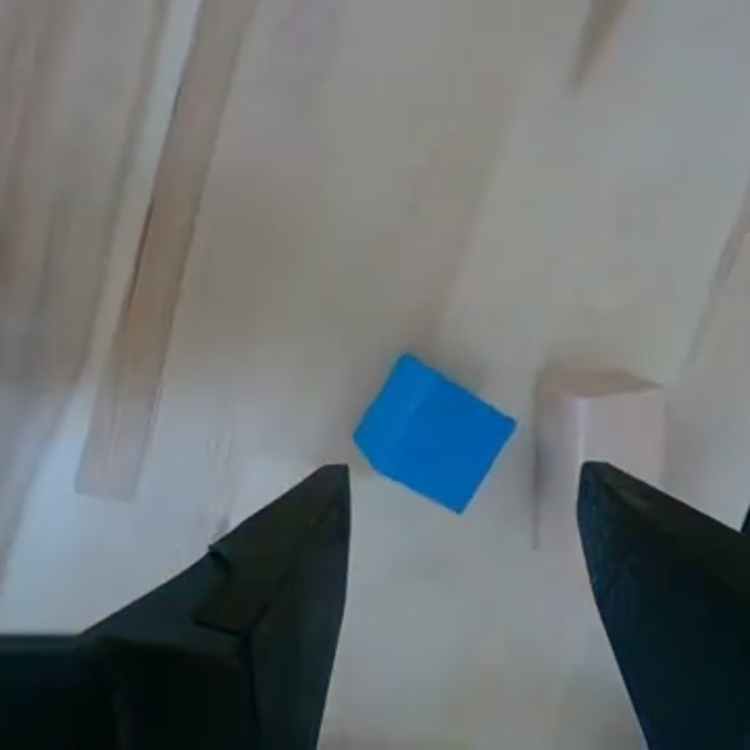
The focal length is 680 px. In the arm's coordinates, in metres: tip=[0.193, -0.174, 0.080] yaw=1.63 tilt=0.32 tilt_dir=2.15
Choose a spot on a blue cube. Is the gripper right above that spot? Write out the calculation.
Blue cube: at (434, 434)
Spot straight below the gripper: (354, 385)
Offset right in the image ≈ 0.015 m
Offset up in the image ≈ -0.008 m
Image right, in the arm's axes = (cos(yaw), sin(yaw)) = (cos(1.63), sin(1.63)) = (-0.059, 0.998)
Image up, in the arm's axes = (-sin(yaw), cos(yaw)) = (-0.998, -0.059)
Move = offset right · image right + offset up · image up = 0.015 · (-0.059, 0.998) + (-0.008) · (-0.998, -0.059) = (0.007, 0.015) m
Goal = tip + move = (0.193, -0.174) + (0.007, 0.015) = (0.200, -0.159) m
Length of the move = √(0.007² + 0.015²) = 0.017 m
Lined up (within 0.02 m)? 0.017 < 0.02, so yes
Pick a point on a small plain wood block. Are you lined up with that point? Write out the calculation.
Small plain wood block: at (594, 426)
Spot straight below the gripper: (354, 385)
Offset right in the image ≈ 0.075 m
Offset up in the image ≈ -0.015 m
Image right, in the arm's axes = (cos(yaw), sin(yaw)) = (cos(1.63), sin(1.63)) = (-0.059, 0.998)
Image up, in the arm's axes = (-sin(yaw), cos(yaw)) = (-0.998, -0.059)
Move = offset right · image right + offset up · image up = 0.075 · (-0.059, 0.998) + (-0.015) · (-0.998, -0.059) = (0.011, 0.076) m
Goal = tip + move = (0.193, -0.174) + (0.011, 0.076) = (0.204, -0.098) m
Length of the move = √(0.011² + 0.076²) = 0.077 m
Lined up (within 0.02 m)? 0.077 ≥ 0.02, so no
